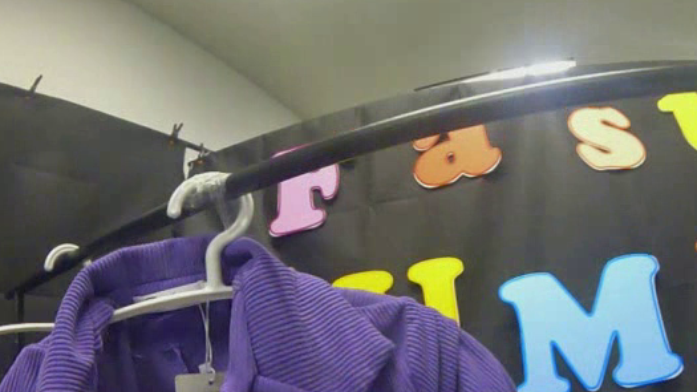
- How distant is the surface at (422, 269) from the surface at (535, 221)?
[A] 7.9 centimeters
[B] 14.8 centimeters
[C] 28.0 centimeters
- [C]
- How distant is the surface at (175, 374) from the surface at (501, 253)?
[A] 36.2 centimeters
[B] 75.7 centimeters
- [B]
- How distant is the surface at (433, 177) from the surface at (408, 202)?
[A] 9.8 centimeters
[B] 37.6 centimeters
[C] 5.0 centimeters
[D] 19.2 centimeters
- [A]
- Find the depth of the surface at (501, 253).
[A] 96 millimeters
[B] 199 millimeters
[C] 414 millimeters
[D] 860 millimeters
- [D]
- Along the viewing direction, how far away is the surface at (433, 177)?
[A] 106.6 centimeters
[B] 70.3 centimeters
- [A]
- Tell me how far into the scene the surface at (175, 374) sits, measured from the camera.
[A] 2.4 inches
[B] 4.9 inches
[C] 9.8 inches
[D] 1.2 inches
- [C]
